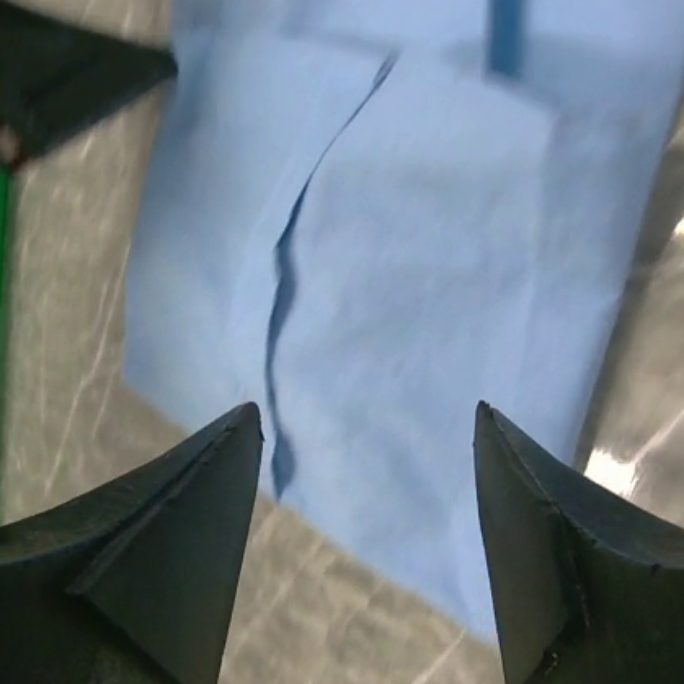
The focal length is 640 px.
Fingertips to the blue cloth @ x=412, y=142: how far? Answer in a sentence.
The blue cloth @ x=412, y=142 sits 0.099 meters from the gripper's fingertips.
